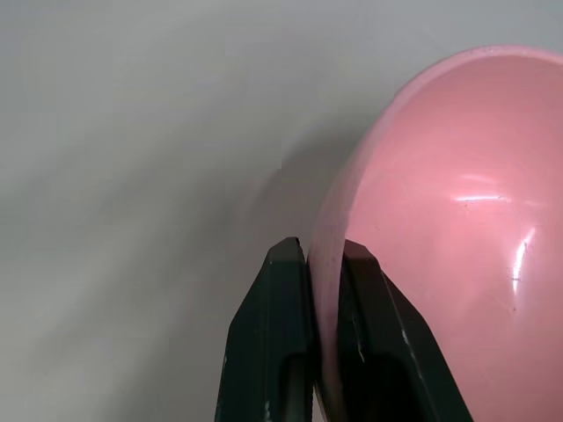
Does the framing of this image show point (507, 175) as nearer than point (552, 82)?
No

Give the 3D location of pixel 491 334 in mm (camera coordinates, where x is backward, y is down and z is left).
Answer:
(-132, 48, -83)

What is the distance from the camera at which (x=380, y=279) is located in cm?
6.9

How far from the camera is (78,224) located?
0.427 feet

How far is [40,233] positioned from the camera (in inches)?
4.96

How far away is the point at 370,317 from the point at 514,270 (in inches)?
4.29

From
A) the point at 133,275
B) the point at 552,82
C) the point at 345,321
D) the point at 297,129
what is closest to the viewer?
the point at 345,321

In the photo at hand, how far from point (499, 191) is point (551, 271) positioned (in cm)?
3.7

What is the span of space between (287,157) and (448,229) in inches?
2.98

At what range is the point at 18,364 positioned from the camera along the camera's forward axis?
10.9 centimetres

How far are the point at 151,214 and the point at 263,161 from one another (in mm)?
55

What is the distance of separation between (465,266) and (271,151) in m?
0.095

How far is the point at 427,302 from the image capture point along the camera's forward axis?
127 millimetres

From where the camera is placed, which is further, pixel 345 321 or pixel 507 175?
pixel 507 175

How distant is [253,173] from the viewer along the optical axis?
15.7cm

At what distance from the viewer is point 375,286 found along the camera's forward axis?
67 mm

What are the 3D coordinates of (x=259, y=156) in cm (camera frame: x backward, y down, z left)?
(-16.1, -2.5, 0.8)

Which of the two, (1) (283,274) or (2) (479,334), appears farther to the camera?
(2) (479,334)

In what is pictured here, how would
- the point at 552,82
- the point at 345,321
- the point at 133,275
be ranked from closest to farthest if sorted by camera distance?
the point at 345,321
the point at 552,82
the point at 133,275

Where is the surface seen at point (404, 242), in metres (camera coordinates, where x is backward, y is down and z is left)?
(-0.126, 0.011, -0.046)

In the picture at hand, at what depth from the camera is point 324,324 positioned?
0.065 metres

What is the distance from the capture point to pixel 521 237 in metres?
0.139

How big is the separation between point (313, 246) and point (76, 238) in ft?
0.321
